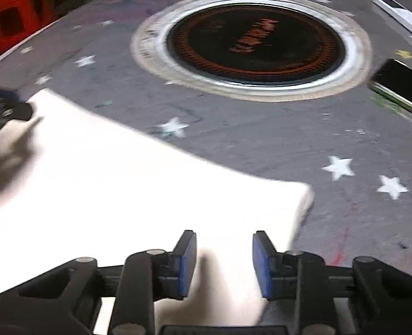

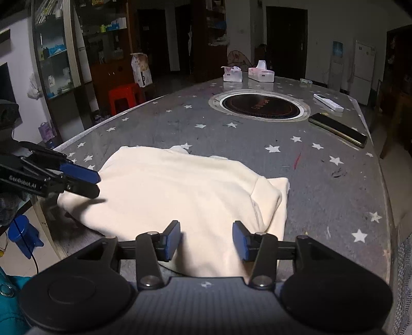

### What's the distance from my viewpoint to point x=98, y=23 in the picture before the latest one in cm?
44.5 cm.

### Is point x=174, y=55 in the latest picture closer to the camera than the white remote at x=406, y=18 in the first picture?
No.

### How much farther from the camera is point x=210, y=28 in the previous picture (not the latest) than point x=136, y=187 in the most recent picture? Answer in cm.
18.5 cm.

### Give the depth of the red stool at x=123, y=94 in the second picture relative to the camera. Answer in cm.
179.0 cm.

